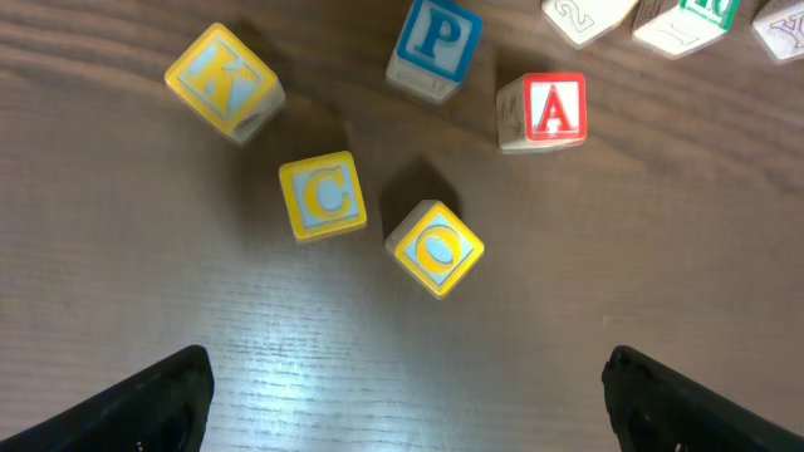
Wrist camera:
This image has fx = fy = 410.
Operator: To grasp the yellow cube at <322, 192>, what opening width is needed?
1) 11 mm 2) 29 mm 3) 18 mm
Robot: 2)
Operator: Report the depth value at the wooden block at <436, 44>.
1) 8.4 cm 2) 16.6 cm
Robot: 2)
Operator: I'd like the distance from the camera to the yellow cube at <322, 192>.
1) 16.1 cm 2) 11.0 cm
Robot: 1)
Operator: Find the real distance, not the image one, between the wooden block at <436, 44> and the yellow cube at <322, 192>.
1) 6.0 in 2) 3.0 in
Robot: 2)
